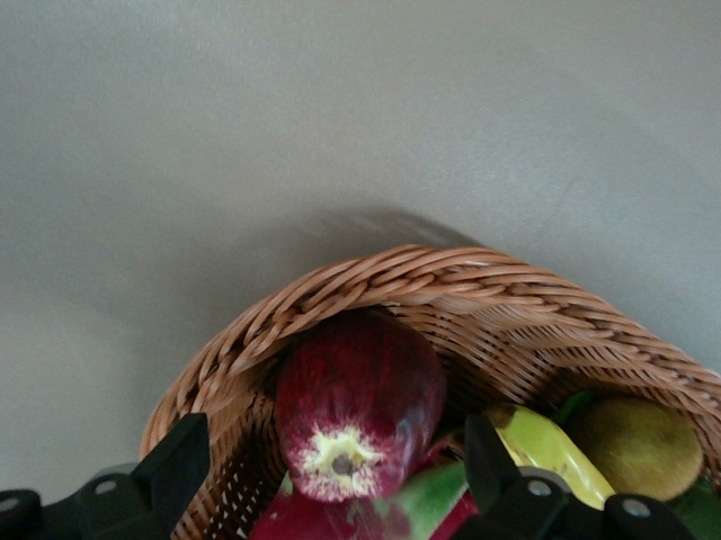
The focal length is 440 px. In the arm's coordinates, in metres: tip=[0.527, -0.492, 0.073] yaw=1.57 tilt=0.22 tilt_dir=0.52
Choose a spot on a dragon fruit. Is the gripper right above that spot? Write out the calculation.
Dragon fruit: pixel (376, 515)
Spot straight below the gripper: (336, 439)
Gap right in the picture ≈ 0.014 m
Gap up in the picture ≈ -0.033 m
Picture right, in the arm's axes = (cos(yaw), sin(yaw)) = (cos(1.57), sin(1.57)) = (0.001, 1.000)
Picture up, in the arm's axes = (-sin(yaw), cos(yaw)) = (-1.000, 0.001)
Move = gap right · picture right + gap up · picture up = 0.014 · (0.001, 1.000) + (-0.033) · (-1.000, 0.001) = (0.033, 0.014) m
Goal = tip + move = (0.527, -0.492) + (0.033, 0.014) = (0.560, -0.478) m
Length of the move = √(0.033² + 0.014²) = 0.036 m
Lined up (within 0.02 m)? 0.036 ≥ 0.02, so no
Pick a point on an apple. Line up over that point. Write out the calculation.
Apple: pixel (358, 404)
Spot straight below the gripper: (336, 439)
Gap right in the picture ≈ 0.008 m
Gap up in the picture ≈ 0.020 m
Picture right, in the arm's axes = (cos(yaw), sin(yaw)) = (cos(1.57), sin(1.57)) = (0.001, 1.000)
Picture up, in the arm's axes = (-sin(yaw), cos(yaw)) = (-1.000, 0.001)
Move = gap right · picture right + gap up · picture up = 0.008 · (0.001, 1.000) + 0.020 · (-1.000, 0.001) = (-0.020, 0.008) m
Goal = tip + move = (0.527, -0.492) + (-0.020, 0.008) = (0.507, -0.484) m
Length of the move = √((-0.020)² + 0.008²) = 0.022 m
Lined up before moving (within 0.02 m)? 0.022 ≥ 0.02, so no
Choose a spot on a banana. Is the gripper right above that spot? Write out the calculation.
Banana: pixel (552, 451)
Spot straight below the gripper: (336, 439)
Gap right in the picture ≈ 0.094 m
Gap up in the picture ≈ -0.023 m
Picture right, in the arm's axes = (cos(yaw), sin(yaw)) = (cos(1.57), sin(1.57)) = (0.001, 1.000)
Picture up, in the arm's axes = (-sin(yaw), cos(yaw)) = (-1.000, 0.001)
Move = gap right · picture right + gap up · picture up = 0.094 · (0.001, 1.000) + (-0.023) · (-1.000, 0.001) = (0.023, 0.094) m
Goal = tip + move = (0.527, -0.492) + (0.023, 0.094) = (0.550, -0.398) m
Length of the move = √(0.023² + 0.094²) = 0.097 m
Lined up (within 0.02 m)? 0.097 ≥ 0.02, so no
